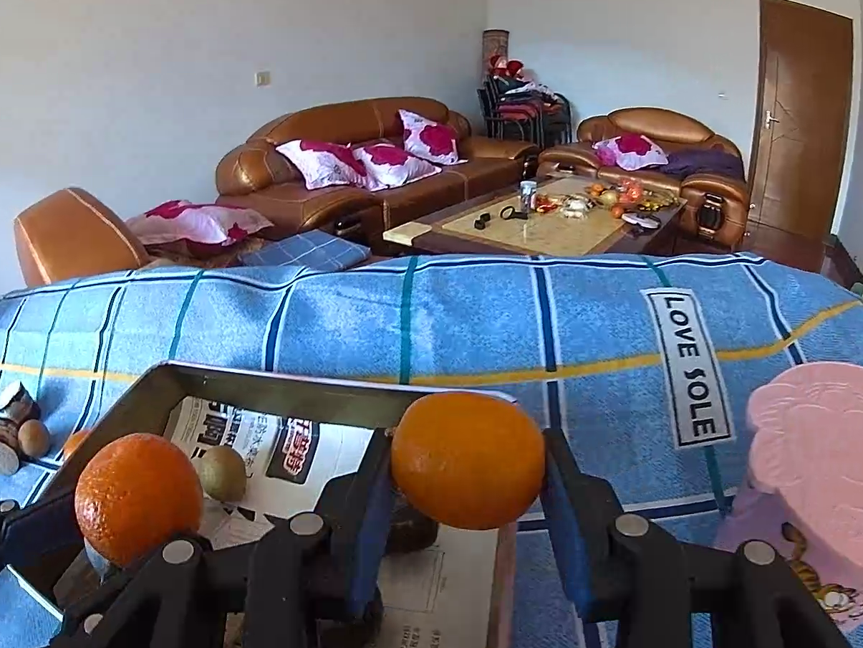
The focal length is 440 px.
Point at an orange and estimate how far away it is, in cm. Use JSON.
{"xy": [468, 461], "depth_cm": 9.7}
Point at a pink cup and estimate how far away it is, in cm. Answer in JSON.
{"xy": [835, 435], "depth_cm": 10.4}
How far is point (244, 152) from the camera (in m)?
2.079
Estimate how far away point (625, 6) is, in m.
2.964
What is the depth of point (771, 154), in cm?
292.3
